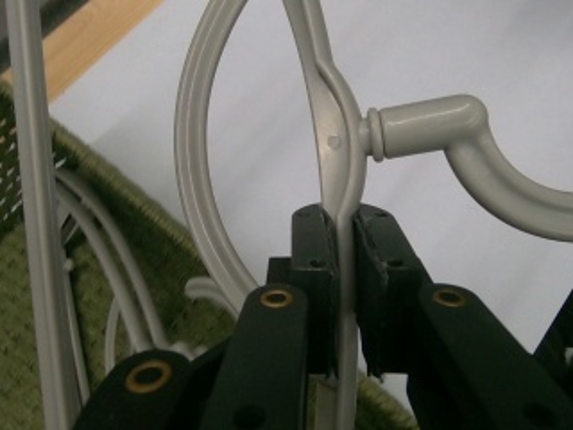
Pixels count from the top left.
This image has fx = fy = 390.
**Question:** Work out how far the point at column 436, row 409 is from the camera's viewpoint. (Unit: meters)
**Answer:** 0.064 m

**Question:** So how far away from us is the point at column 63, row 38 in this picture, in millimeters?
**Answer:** 438 mm

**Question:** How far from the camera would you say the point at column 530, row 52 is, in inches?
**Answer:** 15.1 in

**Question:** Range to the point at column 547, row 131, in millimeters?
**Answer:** 355 mm

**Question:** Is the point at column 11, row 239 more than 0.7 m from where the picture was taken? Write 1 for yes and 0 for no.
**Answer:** 0

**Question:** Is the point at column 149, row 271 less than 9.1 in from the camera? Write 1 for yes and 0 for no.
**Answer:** 0

